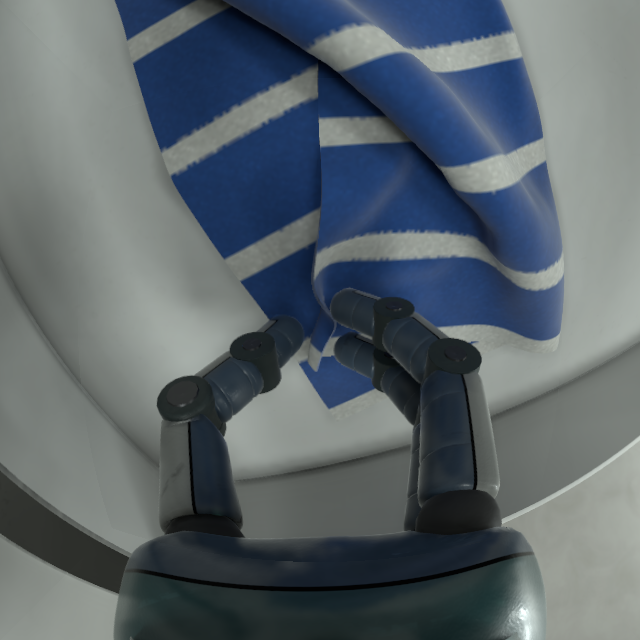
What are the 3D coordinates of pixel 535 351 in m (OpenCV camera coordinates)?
(0.117, 0.017, 0.139)

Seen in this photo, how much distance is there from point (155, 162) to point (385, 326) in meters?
0.103

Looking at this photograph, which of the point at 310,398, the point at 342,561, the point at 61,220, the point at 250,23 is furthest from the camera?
the point at 310,398

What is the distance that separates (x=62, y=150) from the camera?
83 mm

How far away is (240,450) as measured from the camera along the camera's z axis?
188mm

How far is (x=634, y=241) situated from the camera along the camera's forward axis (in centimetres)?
12.6

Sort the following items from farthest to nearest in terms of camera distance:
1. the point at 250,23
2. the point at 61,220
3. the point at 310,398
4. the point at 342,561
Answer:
1. the point at 310,398
2. the point at 61,220
3. the point at 250,23
4. the point at 342,561

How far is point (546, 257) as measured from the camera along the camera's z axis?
97 millimetres

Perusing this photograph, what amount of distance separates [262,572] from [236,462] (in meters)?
0.185

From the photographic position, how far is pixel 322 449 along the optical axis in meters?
0.193

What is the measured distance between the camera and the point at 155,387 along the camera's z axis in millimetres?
153

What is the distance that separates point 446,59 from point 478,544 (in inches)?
5.47

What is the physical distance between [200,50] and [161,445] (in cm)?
12.7

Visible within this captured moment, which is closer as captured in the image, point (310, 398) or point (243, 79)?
point (243, 79)

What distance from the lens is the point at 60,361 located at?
0.137 metres

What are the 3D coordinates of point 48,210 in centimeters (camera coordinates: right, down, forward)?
(-12.3, -5.0, 9.5)

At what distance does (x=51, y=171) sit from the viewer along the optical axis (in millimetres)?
86

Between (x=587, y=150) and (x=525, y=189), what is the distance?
0.233 feet

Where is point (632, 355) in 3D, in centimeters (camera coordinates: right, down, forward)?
(28.5, 3.2, 17.6)

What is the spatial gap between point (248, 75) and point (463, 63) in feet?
0.265

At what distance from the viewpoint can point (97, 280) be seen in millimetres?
117

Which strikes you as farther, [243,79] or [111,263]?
[111,263]

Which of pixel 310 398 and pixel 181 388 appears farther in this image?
pixel 310 398
